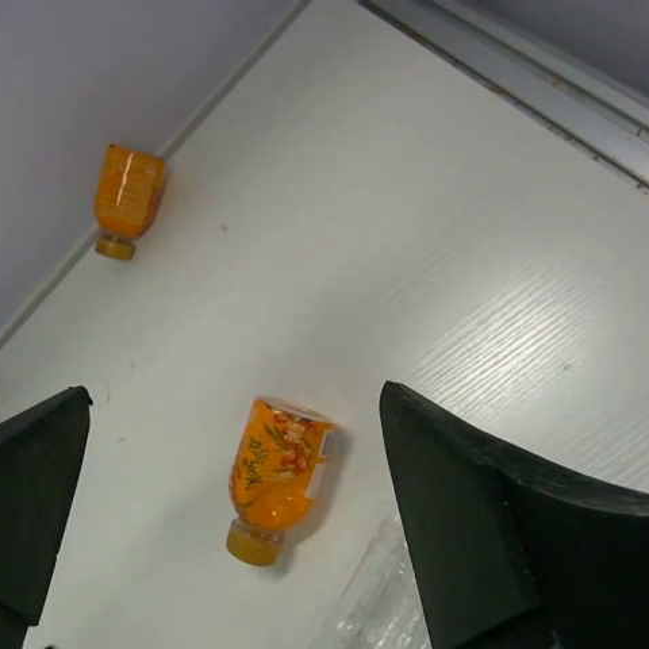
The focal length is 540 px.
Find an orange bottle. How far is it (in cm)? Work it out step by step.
Pixel: (281, 459)
Endpoints: (231, 471), (314, 497)
Size in the image = √((314 − 231)² + (497 − 471)²) = 87 px
True size ≈ 6.1 cm
Depth = focal length × true size / size in the image = 540 × 6.1 / 87 = 37.9 cm
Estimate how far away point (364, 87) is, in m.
0.490
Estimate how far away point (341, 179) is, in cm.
47.6
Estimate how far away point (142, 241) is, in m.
0.605
